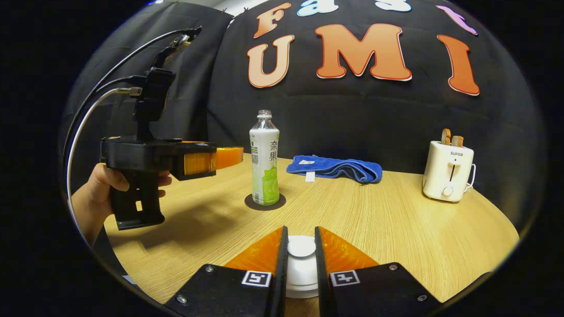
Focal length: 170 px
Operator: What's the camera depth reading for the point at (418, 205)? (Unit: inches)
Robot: 10.4
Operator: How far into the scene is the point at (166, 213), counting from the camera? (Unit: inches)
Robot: 11.2
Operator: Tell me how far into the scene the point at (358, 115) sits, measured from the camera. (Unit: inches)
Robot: 20.6
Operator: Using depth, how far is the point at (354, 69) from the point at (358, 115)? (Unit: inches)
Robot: 7.9
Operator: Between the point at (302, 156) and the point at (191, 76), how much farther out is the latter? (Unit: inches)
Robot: 6.1
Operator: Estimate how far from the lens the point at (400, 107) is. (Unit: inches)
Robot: 16.4
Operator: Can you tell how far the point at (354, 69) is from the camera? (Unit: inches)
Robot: 18.5
